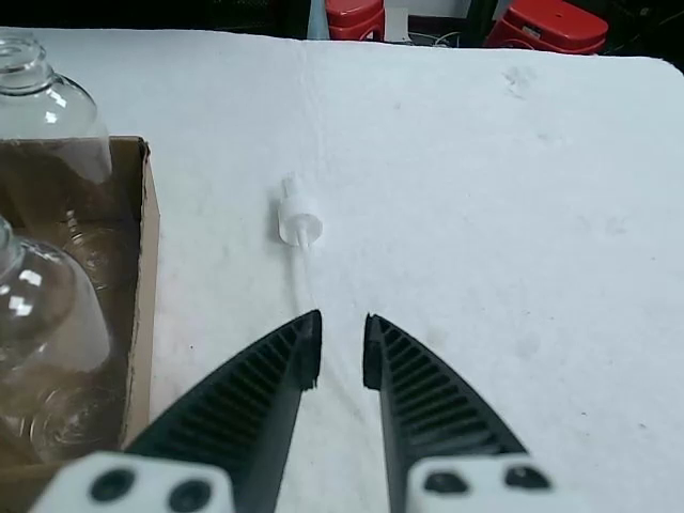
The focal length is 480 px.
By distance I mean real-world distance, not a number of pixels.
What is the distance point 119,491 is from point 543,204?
0.322 m

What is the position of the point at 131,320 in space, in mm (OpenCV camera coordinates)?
(-109, 31, 241)

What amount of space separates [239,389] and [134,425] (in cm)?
9.6

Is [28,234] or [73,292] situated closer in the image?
[73,292]

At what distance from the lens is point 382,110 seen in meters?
0.382

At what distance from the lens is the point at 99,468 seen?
7.5 centimetres

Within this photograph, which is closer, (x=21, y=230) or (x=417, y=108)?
(x=21, y=230)

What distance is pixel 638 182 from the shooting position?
0.367 m

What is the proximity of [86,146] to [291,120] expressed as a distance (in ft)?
0.593

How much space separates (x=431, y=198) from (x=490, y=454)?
0.836ft

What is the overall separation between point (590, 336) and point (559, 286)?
1.34 inches

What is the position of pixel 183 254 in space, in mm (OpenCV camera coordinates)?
(-92, -1, 267)

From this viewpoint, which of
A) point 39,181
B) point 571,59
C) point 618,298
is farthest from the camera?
point 571,59

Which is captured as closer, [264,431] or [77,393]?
[264,431]

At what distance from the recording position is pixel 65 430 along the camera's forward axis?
0.659 ft

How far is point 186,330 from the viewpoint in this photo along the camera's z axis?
0.240 meters

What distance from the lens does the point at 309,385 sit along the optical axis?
12.9 centimetres

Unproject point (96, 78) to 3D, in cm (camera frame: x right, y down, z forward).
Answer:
(-18.9, -13.3, 36.1)

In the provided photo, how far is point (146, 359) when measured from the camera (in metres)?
0.212

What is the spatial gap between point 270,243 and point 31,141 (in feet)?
0.419

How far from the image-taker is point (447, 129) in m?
0.377

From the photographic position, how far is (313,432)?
218 mm

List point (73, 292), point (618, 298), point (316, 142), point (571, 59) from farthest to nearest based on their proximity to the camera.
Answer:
point (571, 59)
point (316, 142)
point (618, 298)
point (73, 292)
